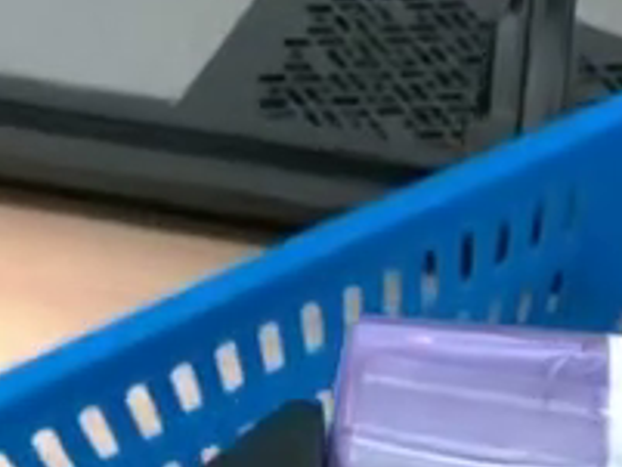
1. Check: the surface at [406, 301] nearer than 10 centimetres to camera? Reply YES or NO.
NO.
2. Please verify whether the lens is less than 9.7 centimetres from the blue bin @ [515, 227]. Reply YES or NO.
NO.
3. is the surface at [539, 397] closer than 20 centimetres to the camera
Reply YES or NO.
YES.
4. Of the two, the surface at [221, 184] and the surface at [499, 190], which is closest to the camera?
The surface at [499, 190].
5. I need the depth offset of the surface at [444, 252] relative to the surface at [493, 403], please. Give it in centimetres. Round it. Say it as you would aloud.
Six centimetres.
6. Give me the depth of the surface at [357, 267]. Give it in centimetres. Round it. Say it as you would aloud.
Fifteen centimetres.
